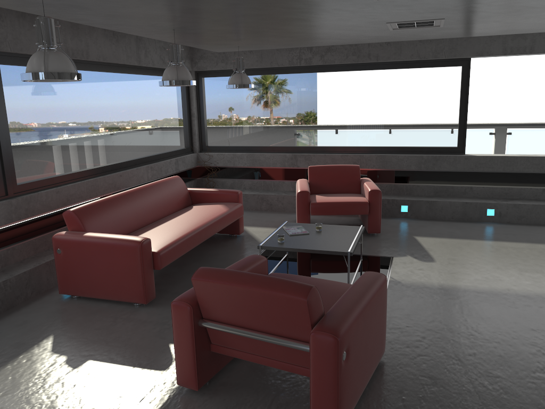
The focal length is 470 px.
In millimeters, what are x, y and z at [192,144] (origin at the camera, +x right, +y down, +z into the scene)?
(-1503, -1134, 8857)

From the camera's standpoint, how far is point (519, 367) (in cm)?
337

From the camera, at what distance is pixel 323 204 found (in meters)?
6.49

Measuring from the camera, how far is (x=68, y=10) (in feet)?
12.3

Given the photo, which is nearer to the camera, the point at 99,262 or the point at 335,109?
the point at 99,262

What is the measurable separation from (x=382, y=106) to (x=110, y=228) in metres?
4.92

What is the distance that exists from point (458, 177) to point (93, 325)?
5.89 meters

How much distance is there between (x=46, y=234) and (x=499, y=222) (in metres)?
6.27

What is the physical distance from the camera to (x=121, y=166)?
684 cm

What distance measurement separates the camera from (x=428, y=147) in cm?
774

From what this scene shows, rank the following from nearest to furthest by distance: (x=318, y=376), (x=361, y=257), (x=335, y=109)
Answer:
(x=318, y=376)
(x=361, y=257)
(x=335, y=109)

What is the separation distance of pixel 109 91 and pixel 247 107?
8.87 ft

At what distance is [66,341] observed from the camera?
12.8ft

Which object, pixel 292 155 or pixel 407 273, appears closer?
pixel 407 273

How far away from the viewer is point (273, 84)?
27.4 feet

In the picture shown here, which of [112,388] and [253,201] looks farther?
[253,201]

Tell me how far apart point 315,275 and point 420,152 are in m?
3.60

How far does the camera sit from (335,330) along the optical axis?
2590 mm

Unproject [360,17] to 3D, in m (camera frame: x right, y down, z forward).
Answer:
(0.83, -1.76, 4.45)

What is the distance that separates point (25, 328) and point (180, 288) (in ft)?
4.82

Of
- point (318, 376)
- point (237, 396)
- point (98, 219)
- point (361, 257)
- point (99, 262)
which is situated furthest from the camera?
point (361, 257)

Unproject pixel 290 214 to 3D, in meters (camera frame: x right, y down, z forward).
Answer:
(0.30, 0.18, 7.99)

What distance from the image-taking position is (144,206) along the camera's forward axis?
574 centimetres
